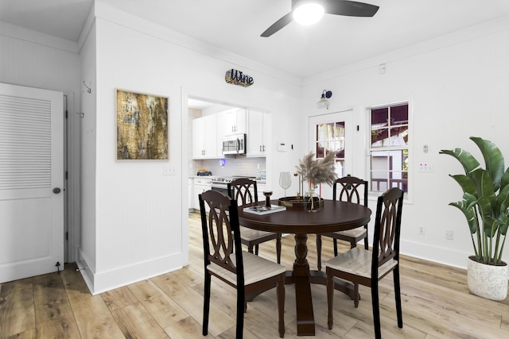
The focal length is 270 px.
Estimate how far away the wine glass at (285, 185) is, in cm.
244.3
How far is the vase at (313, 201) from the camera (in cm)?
235.4
